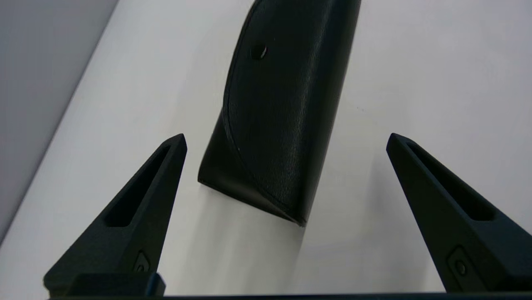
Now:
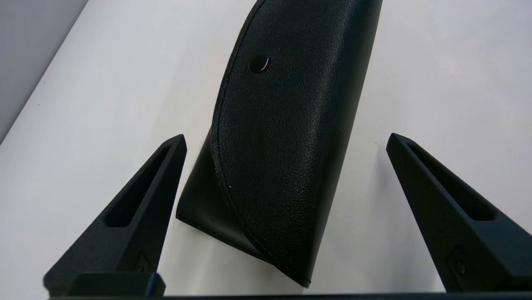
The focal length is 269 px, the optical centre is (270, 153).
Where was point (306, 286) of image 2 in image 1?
[303, 225]
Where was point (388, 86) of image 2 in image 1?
[371, 65]
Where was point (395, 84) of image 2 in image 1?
[377, 63]
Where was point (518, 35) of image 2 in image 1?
[486, 14]
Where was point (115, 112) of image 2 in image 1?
[143, 102]
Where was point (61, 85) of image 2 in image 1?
[98, 82]
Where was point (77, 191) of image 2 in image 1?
[117, 167]
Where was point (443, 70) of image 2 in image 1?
[419, 48]
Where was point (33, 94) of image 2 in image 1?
[76, 91]
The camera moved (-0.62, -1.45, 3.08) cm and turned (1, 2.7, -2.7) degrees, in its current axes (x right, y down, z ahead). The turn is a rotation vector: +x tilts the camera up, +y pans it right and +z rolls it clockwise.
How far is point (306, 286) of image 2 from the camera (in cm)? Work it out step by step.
Same point in image 1: (303, 225)
Lens distortion: small
Without the rotation = (303, 225) rotated by (-1, -2.7, 2.7) degrees = (287, 231)
Parallax in y = 231 - 286 = -55 px
Pixels from centre = 231 - 153 = 78 px
Depth = (focal length × move down - pixels from centre × move ahead) / parallax = (269 × (-1.45) - 78 × 3.08) / (-55) = (-390.05 - 240.24) / (-55) = -630.29 / (-55) = 11.5 cm
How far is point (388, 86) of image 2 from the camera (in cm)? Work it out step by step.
Same point in image 1: (371, 65)
Lens distortion: small
Without the rotation = (371, 65) rotated by (-1, -2.7, 2.7) degrees = (360, 76)
Parallax in x = 360 - 388 = -28 px
Pixels from centre = 360 - 270 = 90 px
Depth = (focal length × move right - pixels from centre × move ahead) / parallax = (269 × (-0.62) - 90 × 3.08) / (-28) = (-166.78 - 277.2) / (-28) = -443.98 / (-28) = 15.9 cm
